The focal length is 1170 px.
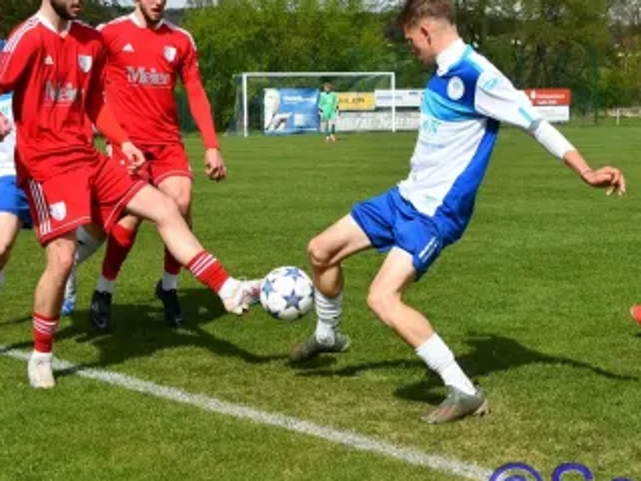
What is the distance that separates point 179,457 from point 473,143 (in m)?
2.04

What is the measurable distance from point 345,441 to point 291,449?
257 mm

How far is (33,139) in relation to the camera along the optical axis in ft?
20.7

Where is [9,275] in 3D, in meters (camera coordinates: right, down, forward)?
(-2.66, 0.30, 10.02)

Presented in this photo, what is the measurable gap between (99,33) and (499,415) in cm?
341

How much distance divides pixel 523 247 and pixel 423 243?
5831 mm

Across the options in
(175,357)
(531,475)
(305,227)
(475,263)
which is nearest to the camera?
(531,475)

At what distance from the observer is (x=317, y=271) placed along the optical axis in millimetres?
6171

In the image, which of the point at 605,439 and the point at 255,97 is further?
the point at 255,97

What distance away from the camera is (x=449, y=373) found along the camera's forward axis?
5444 millimetres

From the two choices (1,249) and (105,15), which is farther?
(105,15)

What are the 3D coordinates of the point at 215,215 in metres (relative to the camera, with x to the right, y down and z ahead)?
(-1.33, -0.32, 14.79)

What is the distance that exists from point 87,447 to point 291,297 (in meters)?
1.47

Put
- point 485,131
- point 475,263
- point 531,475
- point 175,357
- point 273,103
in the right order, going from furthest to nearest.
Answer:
point 273,103
point 475,263
point 175,357
point 485,131
point 531,475

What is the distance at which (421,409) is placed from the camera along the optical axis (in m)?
5.58

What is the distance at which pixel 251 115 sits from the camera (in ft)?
153

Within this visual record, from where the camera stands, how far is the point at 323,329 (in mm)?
6421

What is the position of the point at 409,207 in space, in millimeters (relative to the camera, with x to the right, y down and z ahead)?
(433, -161, 5661)

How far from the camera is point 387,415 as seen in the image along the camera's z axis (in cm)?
548

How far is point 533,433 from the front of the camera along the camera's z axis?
5.13m

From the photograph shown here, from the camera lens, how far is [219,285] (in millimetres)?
6028

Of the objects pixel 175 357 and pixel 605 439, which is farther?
pixel 175 357

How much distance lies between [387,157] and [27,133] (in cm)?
2302
